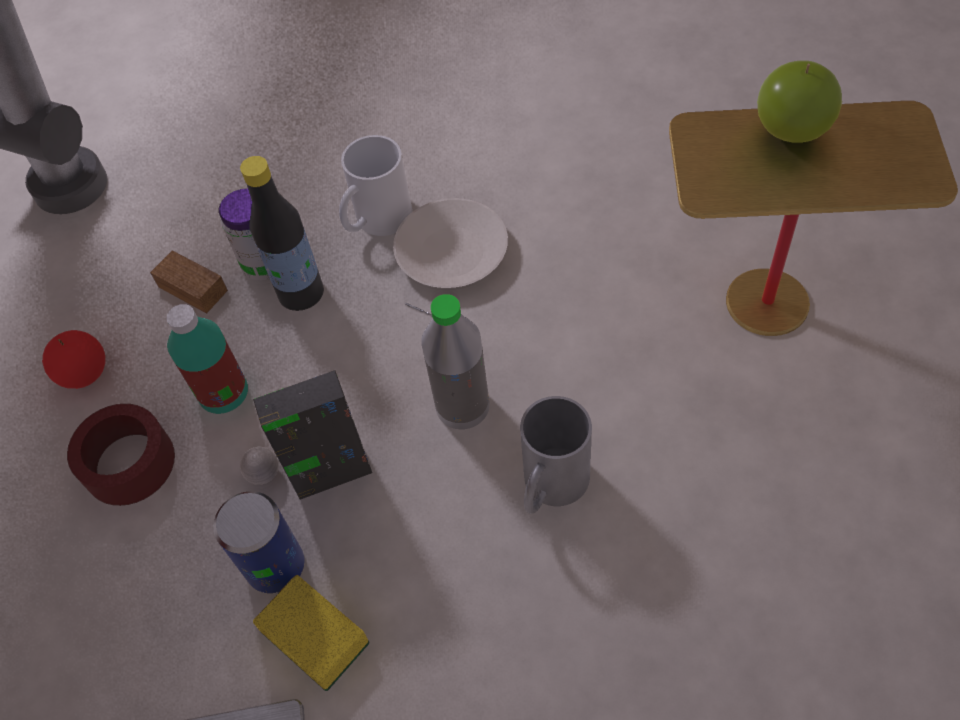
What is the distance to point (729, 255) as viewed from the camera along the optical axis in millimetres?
1279

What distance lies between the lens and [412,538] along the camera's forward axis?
1.104 m

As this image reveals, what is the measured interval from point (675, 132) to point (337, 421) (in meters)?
0.460

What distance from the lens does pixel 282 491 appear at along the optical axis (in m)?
1.147

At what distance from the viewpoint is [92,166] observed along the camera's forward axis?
4.592 ft

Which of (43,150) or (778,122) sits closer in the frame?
(778,122)

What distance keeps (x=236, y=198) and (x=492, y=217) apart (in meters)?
0.324

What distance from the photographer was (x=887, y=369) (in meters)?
1.174

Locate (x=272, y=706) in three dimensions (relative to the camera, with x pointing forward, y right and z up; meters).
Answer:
(1.006, -0.206, -0.344)

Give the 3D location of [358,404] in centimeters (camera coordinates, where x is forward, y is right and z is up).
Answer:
(120.1, -14.4, -5.3)

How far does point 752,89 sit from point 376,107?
1.766ft

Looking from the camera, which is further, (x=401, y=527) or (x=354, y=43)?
(x=354, y=43)

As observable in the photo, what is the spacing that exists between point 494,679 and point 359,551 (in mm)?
203

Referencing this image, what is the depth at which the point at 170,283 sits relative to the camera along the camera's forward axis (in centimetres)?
128.1

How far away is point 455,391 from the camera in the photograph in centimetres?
110.1

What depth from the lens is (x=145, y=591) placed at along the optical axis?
109.4 centimetres

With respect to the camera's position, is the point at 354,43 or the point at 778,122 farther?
the point at 354,43

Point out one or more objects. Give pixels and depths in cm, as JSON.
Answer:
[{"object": "mug", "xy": [555, 437], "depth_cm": 112.5}, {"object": "can", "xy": [258, 541], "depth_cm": 98.3}]
